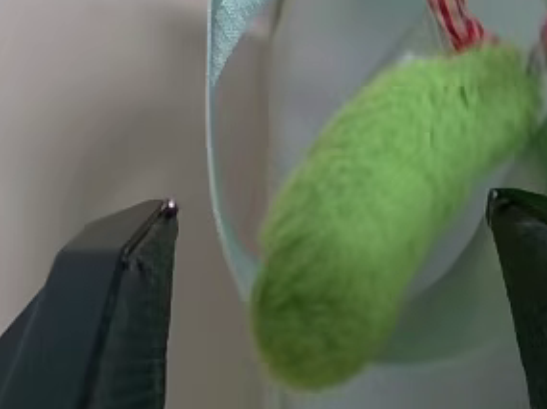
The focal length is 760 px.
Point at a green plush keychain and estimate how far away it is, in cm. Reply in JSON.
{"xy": [396, 210], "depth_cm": 8.2}
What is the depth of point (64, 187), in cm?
22.9
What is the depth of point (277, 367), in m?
0.082
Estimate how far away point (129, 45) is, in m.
0.283
